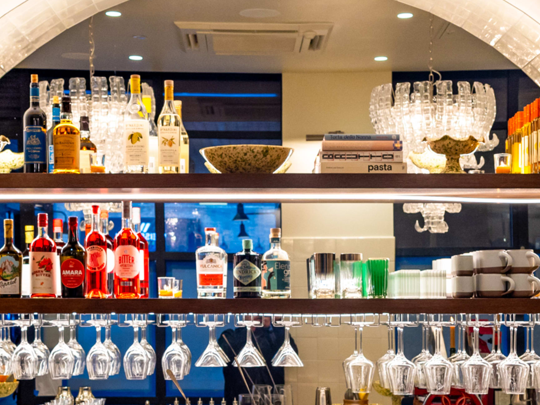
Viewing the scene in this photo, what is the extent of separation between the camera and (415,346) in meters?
7.55

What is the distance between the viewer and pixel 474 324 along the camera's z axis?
4239mm

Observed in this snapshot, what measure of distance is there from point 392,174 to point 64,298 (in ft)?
4.37

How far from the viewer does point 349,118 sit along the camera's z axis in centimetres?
796

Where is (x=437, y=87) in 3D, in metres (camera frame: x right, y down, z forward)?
(1.03, -0.71, 6.54)

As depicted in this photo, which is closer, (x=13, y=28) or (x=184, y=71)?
(x=13, y=28)

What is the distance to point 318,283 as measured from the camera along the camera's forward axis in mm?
4222

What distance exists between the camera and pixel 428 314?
171 inches

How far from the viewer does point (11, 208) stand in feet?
27.0

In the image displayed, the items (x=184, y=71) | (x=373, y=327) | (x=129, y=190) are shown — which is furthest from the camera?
(x=184, y=71)

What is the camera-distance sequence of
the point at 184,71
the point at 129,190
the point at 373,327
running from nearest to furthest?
the point at 129,190 < the point at 373,327 < the point at 184,71

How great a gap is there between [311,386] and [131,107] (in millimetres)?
3048

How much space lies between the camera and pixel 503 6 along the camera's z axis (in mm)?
4353

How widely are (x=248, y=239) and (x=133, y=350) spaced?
2.13 feet

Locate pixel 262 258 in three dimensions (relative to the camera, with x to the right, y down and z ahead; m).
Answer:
(-0.03, 0.23, 4.30)

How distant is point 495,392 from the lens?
20.3 feet

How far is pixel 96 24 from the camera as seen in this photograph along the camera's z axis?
6.79 m

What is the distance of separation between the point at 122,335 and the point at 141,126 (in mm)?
6152

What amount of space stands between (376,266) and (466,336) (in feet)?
5.68

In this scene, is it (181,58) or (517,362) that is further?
(181,58)

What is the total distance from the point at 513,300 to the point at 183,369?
1.33 meters

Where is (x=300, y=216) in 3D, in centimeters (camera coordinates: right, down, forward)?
(22, 10, 762)
